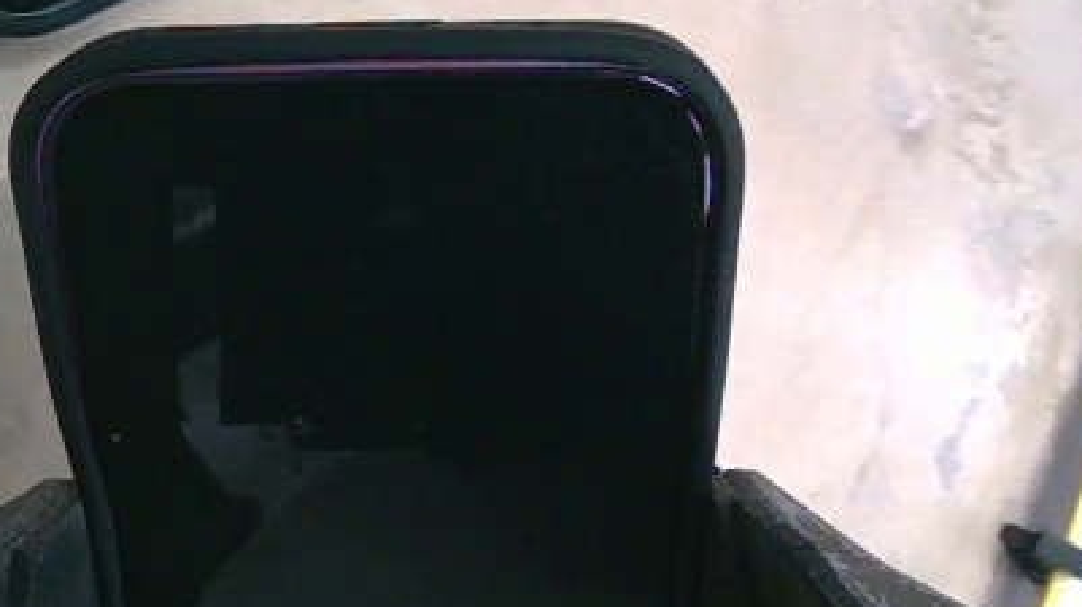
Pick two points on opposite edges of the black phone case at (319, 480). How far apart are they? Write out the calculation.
Physical span ≈ 7.2 cm
Endpoints: (74, 480), (713, 480)
Span in pixels = 713 - 74 = 639 px
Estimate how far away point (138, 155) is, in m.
0.114
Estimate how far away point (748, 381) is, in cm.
34.5
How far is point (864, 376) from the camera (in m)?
0.402
